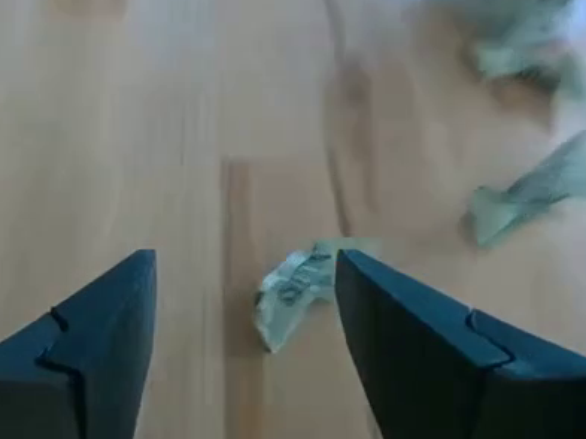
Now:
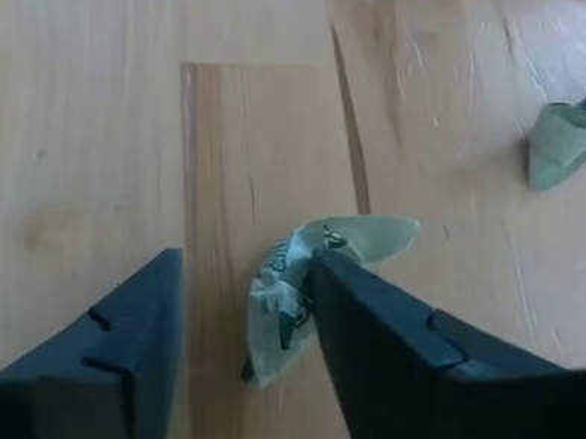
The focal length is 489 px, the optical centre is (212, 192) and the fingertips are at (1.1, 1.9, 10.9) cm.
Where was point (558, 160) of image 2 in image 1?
[491, 227]
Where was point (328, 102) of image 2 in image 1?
[323, 187]
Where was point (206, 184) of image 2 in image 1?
[237, 241]
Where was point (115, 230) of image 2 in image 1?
[175, 271]
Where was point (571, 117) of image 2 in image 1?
[492, 196]
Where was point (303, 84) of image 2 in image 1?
[304, 173]
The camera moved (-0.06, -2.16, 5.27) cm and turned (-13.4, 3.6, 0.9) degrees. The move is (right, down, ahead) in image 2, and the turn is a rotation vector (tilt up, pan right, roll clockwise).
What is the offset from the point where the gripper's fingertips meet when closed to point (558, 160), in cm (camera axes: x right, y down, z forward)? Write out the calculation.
Match in image 1: (491, 227)
Lens distortion: small
Without the rotation = (491, 227) rotated by (13.4, -3.6, -0.9) degrees = (454, 108)
Disparity in x = 454 - 558 = -104 px
Pixels from centre = 454 - 212 = 242 px
Depth = (focal length * move right - pixels from centre * move ahead) / disparity = (489 * (-0.06) - 242 * 5.27) / (-104) = (-29.34 - 1275.34) / (-104) = -1304.68 / (-104) = 12.5 cm
Right of the camera = (x - centre x) * depth / focal length = (558 - 212) * 12.5 / 489 = 8.8 cm
Down from the camera = (y - centre y) * depth / focal length = (160 - 192) * 12.5 / 489 = -0.8 cm
Offset = (right, down, depth) - fingertips = (8.8, -0.8, 12.5) - (1.1, 1.9, 10.9) = (7.7, -2.7, 1.6) cm
If I closed now, would that point be between the fingertips? no
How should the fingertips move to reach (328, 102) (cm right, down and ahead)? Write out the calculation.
Match in image 1: (323, 187)
Lens distortion: small
Without the rotation = (323, 187) rotated by (13.4, -3.6, -0.9) degrees = (293, 69)
Disparity in x = 293 - 328 = -35 px
Pixels from centre = 293 - 212 = 81 px
Depth = (focal length * move right - pixels from centre * move ahead) / disparity = (489 * (-0.06) - 81 * 5.27) / (-35) = (-29.34 - 426.87) / (-35) = -456.21 / (-35) = 13.0 cm
Right of the camera = (x - centre x) * depth / focal length = (328 - 212) * 13.0 / 489 = 3.1 cm
Down from the camera = (y - centre y) * depth / focal length = (102 - 192) * 13.0 / 489 = -2.4 cm
Offset = (right, down, depth) - fingertips = (3.1, -2.4, 13.0) - (1.1, 1.9, 10.9) = (2.0, -4.3, 2.1) cm
If I closed now, would that point be between the fingertips? no
